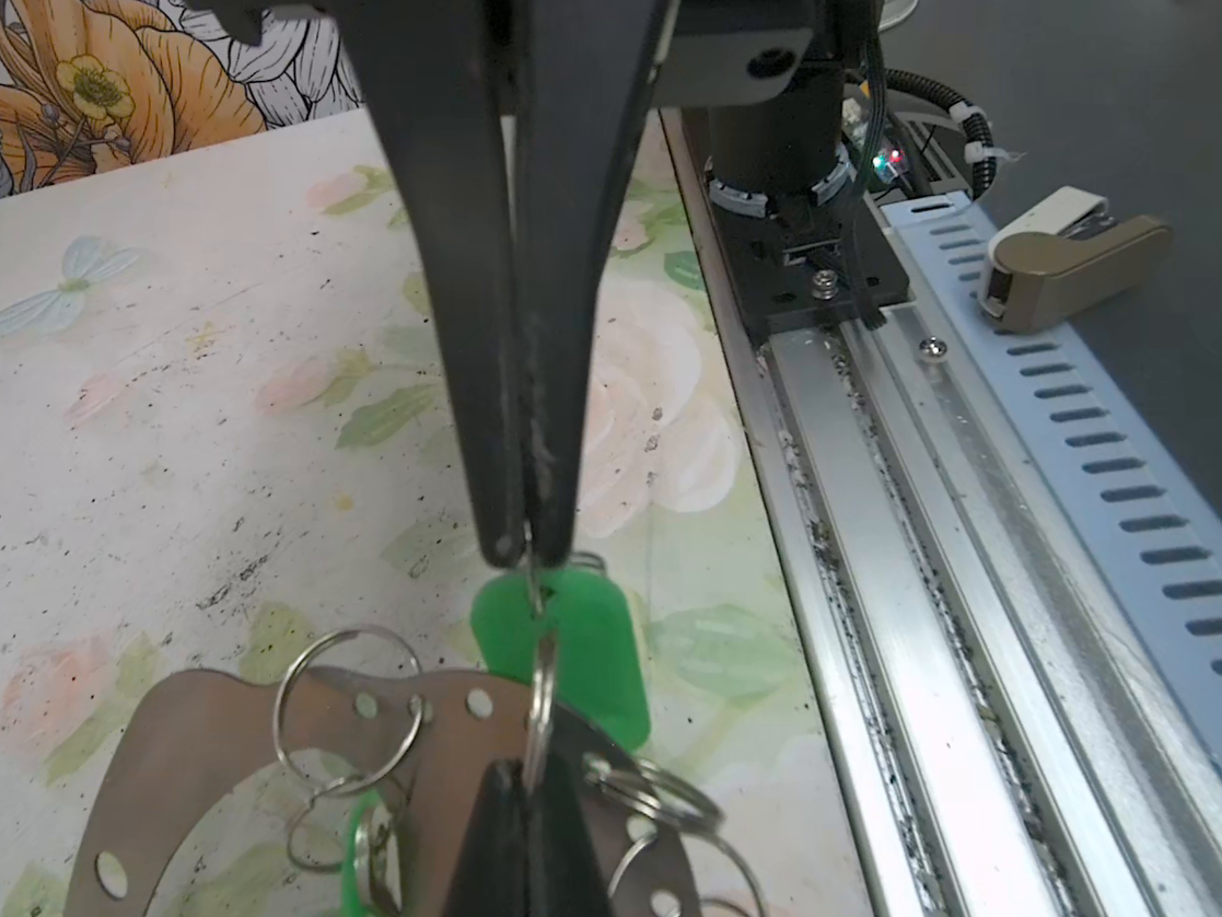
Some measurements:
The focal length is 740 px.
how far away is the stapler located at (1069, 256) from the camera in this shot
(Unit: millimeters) 282
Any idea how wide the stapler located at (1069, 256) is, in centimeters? 4.5
